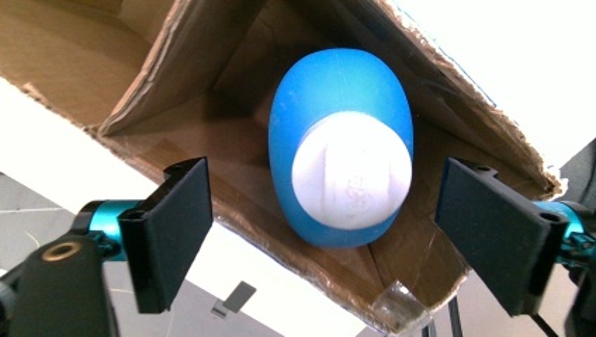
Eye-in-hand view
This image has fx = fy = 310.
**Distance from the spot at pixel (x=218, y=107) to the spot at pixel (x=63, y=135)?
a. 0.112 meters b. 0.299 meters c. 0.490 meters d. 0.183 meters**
d

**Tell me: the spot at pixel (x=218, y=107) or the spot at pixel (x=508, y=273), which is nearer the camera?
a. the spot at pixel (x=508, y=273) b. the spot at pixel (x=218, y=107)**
a

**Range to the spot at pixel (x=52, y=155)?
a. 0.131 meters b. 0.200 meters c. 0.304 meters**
c

